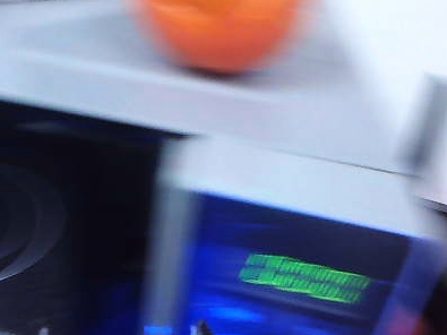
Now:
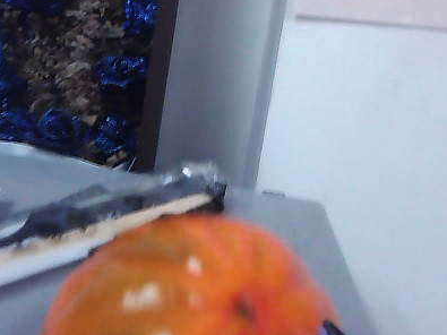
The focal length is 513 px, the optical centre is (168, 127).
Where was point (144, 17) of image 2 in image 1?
out of view
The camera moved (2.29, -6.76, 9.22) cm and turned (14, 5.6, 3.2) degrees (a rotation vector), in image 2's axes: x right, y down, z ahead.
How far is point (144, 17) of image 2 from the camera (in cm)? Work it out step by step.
Same point in image 1: out of view, so can't triangulate
Estimated depth ≈ 54.5 cm
